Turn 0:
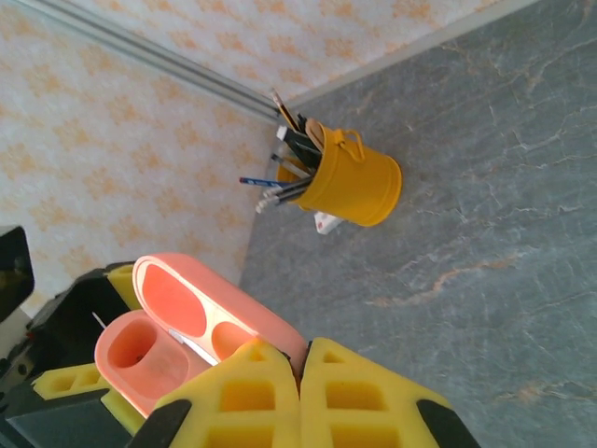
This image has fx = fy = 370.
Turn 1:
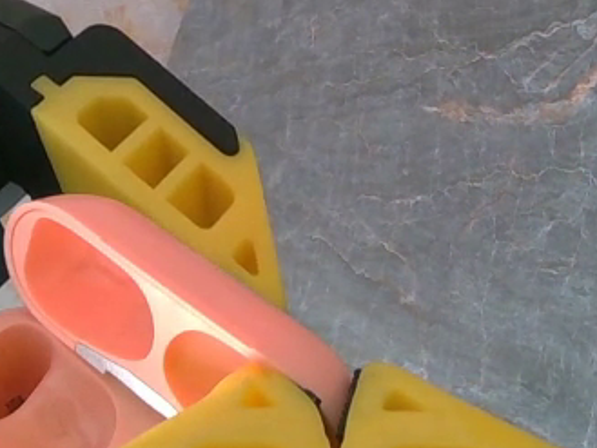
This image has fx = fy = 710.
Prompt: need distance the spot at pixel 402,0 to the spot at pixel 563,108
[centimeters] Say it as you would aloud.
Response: Fourteen centimetres.

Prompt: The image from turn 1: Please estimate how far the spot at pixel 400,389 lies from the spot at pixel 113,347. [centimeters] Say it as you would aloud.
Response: Five centimetres.

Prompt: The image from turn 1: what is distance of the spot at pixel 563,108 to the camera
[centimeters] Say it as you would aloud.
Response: Thirty-one centimetres.

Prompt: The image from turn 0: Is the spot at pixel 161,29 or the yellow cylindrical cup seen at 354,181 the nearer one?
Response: The yellow cylindrical cup seen at 354,181.

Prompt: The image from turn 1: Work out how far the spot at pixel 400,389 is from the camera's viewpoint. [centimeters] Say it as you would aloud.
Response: Eight centimetres.

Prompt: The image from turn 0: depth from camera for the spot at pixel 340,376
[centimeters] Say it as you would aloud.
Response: Seven centimetres.

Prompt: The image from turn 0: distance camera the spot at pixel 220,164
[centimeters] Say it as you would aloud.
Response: Seventy-eight centimetres.

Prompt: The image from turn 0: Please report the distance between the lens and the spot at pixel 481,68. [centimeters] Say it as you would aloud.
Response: Thirty-seven centimetres.

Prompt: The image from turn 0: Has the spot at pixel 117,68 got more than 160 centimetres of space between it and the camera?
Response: Nope.

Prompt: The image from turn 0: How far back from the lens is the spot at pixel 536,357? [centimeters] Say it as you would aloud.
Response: Twenty-seven centimetres.

